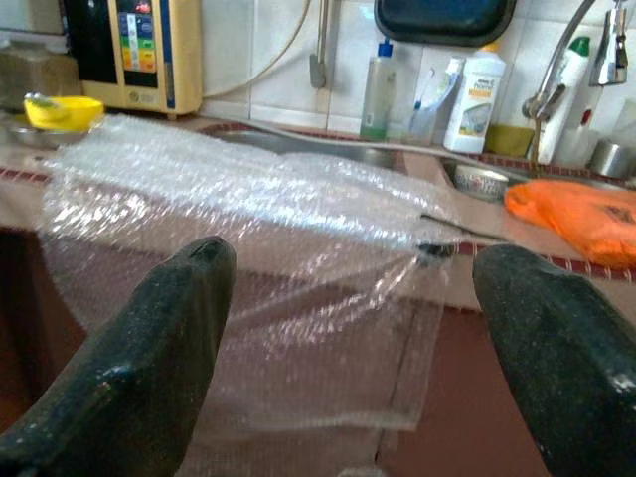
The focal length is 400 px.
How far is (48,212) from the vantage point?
0.497 meters

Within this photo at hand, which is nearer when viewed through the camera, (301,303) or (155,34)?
(301,303)

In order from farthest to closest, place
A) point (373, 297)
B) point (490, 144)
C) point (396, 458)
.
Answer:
point (490, 144) → point (396, 458) → point (373, 297)

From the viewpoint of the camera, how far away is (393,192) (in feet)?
1.625

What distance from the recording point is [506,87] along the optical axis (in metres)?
0.858

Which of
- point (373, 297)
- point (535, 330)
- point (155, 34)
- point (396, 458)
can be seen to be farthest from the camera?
point (155, 34)

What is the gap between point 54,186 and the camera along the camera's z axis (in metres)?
0.482

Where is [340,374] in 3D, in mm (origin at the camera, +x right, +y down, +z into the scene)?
(33, 180, 515)

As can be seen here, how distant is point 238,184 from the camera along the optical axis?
0.461m

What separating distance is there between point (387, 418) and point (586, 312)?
53.5cm

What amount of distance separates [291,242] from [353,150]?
48.6cm

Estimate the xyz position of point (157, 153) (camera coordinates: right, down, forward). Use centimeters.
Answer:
(-20.3, -10.5, 51.1)

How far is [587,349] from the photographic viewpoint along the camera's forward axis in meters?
0.061

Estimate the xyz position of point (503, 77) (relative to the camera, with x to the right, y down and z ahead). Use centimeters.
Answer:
(40.7, -34.2, 85.2)

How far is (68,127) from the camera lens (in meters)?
0.613

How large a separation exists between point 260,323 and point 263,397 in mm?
144

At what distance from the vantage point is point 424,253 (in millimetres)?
419

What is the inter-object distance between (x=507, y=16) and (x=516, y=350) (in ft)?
2.823

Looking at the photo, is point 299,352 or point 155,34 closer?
point 299,352

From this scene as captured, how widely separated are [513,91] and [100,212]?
2.754 ft

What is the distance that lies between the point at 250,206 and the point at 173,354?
38.5 cm

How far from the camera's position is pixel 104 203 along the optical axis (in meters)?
0.475

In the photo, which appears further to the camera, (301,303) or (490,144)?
(490,144)
